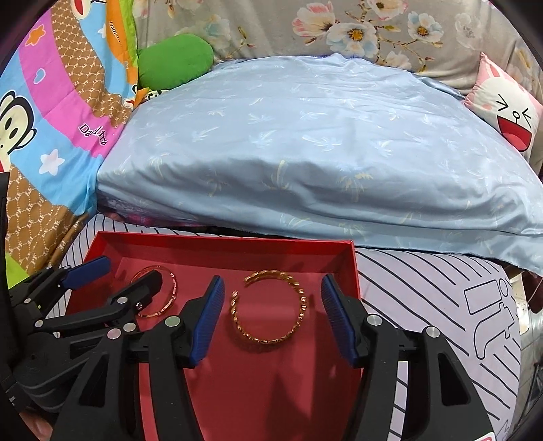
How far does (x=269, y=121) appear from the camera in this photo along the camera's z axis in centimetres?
29.2

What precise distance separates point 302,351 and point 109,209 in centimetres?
44.3

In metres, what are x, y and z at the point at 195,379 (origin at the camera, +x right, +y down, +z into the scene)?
(-0.060, 0.118, 0.126)

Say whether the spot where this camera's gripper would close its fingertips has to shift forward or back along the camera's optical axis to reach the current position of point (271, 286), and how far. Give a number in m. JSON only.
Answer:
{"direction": "forward", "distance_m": 0.041}

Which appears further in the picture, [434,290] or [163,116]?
[163,116]

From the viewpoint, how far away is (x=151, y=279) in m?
0.133

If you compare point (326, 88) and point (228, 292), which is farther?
point (326, 88)

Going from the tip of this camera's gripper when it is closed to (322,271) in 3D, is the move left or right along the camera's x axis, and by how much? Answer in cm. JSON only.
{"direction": "right", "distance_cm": 4.0}

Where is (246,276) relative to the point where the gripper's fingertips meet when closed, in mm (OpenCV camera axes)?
(-23, 5, 48)

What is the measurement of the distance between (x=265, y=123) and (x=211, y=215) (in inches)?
6.29

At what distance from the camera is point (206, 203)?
289mm

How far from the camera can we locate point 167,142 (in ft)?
0.949

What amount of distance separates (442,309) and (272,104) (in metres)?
0.398

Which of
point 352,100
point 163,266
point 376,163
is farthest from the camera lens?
point 352,100

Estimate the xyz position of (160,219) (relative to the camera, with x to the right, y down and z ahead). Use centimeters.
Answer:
(-19.9, -1.5, 33.6)

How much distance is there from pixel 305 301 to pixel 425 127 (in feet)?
1.244

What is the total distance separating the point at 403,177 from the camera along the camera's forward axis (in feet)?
0.678

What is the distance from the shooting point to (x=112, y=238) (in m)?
0.171

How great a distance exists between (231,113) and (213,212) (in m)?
0.186

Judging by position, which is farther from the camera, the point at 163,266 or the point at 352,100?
the point at 352,100

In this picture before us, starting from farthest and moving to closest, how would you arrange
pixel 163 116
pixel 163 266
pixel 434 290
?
pixel 163 116 > pixel 163 266 > pixel 434 290

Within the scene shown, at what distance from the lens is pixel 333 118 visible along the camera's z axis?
289 mm

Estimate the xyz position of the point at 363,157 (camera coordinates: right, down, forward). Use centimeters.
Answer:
(10.6, -8.3, 22.1)

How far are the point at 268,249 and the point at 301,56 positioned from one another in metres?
0.905

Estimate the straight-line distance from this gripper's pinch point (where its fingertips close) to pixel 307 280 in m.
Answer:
0.050

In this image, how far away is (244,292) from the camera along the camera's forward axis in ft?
0.557

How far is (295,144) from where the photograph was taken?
24.6cm
